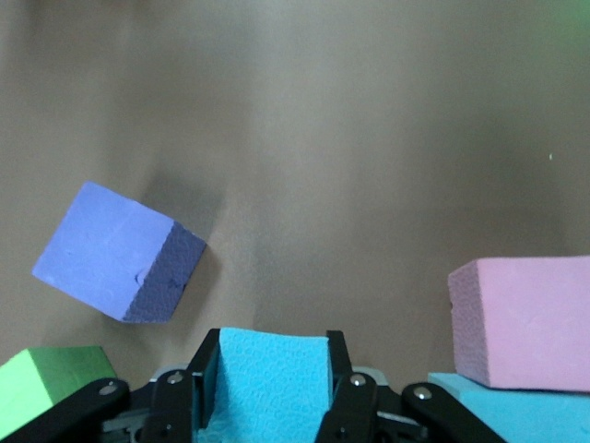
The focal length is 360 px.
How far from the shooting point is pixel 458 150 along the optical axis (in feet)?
0.823

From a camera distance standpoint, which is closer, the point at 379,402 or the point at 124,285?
the point at 379,402

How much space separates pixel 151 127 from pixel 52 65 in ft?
0.365

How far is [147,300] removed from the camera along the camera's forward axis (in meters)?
0.195

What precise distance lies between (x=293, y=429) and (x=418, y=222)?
0.158m

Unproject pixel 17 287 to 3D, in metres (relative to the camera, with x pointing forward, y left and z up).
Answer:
(0.247, 0.195, -0.043)

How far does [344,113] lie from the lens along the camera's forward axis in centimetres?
26.5

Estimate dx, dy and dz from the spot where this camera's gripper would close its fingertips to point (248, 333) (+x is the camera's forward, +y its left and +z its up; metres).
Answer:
(-0.021, 0.010, 0.019)

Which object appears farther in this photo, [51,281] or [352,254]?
[352,254]

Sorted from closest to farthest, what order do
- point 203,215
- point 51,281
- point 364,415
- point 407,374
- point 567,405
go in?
point 364,415 < point 567,405 < point 51,281 < point 407,374 < point 203,215

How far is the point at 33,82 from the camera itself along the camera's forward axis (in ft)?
0.957

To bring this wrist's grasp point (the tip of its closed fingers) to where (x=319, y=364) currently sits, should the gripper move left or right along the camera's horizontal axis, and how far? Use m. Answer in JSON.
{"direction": "right", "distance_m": 0.019}

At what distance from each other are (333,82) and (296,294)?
161 mm

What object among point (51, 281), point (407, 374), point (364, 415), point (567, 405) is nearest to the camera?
point (364, 415)

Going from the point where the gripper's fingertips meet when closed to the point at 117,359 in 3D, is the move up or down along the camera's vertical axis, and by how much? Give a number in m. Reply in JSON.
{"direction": "down", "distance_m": 0.024}

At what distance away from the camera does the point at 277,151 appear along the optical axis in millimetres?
260

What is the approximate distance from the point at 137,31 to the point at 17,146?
0.134 m

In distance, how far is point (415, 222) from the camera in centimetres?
24.0

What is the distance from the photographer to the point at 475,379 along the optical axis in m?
0.180

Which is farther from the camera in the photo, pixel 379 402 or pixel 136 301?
pixel 136 301

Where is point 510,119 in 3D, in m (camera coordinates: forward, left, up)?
(0.254, -0.153, 0.076)

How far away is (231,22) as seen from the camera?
0.294 metres

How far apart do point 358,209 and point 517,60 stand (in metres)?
0.170

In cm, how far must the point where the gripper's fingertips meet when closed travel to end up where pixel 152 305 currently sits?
8.3

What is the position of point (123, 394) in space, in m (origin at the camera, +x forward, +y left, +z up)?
(0.107, 0.053, -0.051)

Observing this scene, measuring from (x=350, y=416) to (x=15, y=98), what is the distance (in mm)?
349

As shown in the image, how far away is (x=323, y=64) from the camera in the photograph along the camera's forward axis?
27.7 cm
